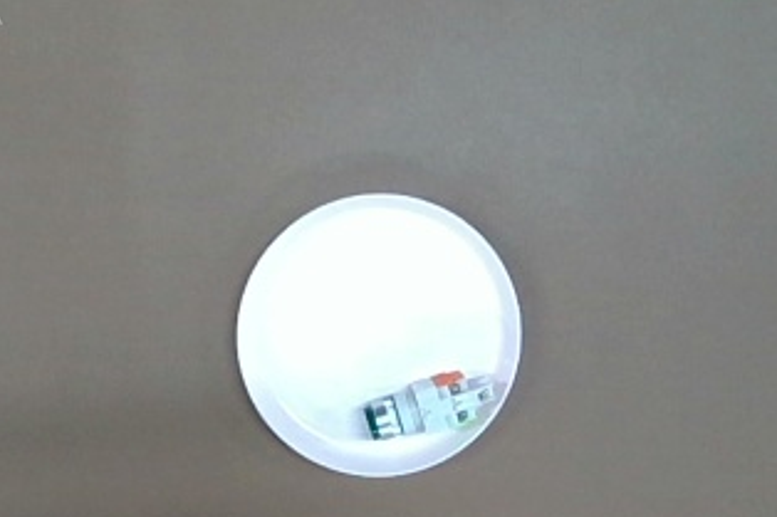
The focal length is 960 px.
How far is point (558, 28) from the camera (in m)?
0.605
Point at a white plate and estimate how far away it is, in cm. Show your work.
Position in the image: (377, 295)
Opposite edges: (238, 335), (520, 335)
Apparent size = 520 - 238 = 282 px
True size ≈ 18.5 cm
Depth = focal length * true size / apparent size = 960 * 18.5 / 282 = 63.0 cm
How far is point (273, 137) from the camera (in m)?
0.622
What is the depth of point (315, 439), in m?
0.643
